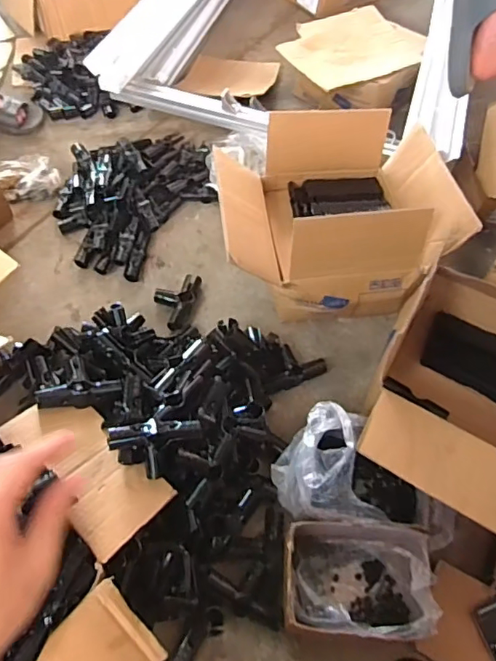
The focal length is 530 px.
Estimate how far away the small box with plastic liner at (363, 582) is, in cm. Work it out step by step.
Opposite edges: (284, 582), (432, 582)
True size ≈ 22.0 cm
Size in pixels = 432 − 284 = 148 px
Depth = focal length × true size ÷ size in pixels = 530 × 22.0 ÷ 148 = 78.8 cm
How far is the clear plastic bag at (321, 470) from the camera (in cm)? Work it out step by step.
Opposite edges: (329, 401), (329, 520)
True size ≈ 19.2 cm
Size in pixels = 520 − 401 = 119 px
Depth = focal length × true size ÷ size in pixels = 530 × 19.2 ÷ 119 = 85.5 cm
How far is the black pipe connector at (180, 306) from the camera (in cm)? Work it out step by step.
Opposite edges: (154, 302), (201, 280)
True size ≈ 10.9 cm
Size in pixels = √((201 − 154)² + (302 − 280)²) = 52 px
Depth = focal length × true size ÷ size in pixels = 530 × 10.9 ÷ 52 = 111.1 cm
